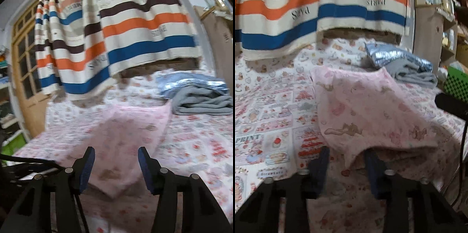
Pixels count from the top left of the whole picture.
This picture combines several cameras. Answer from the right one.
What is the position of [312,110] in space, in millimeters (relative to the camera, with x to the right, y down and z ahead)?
(-74, -11, 221)

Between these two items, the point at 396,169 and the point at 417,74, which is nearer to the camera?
the point at 396,169

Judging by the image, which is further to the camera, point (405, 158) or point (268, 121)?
point (268, 121)

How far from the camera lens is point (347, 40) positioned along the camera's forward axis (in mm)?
476

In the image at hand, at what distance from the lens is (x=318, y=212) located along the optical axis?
3.43 inches

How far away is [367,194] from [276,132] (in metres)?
0.16

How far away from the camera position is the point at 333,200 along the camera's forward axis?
10.1 centimetres

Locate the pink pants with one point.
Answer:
[371, 113]

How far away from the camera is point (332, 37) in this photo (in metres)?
0.48

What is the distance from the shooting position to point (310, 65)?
0.48 m

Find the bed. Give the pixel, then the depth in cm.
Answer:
(253, 124), 17.1 cm

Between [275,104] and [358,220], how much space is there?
268 mm

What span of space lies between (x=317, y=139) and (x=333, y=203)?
0.09m

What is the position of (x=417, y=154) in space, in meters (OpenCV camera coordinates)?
(0.099, 0.056, 0.155)

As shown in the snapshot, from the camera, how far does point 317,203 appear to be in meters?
0.10

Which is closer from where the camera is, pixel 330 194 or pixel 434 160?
pixel 330 194

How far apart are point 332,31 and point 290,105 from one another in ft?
1.66

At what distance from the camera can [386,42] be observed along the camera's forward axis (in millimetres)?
606

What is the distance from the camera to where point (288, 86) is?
0.33m
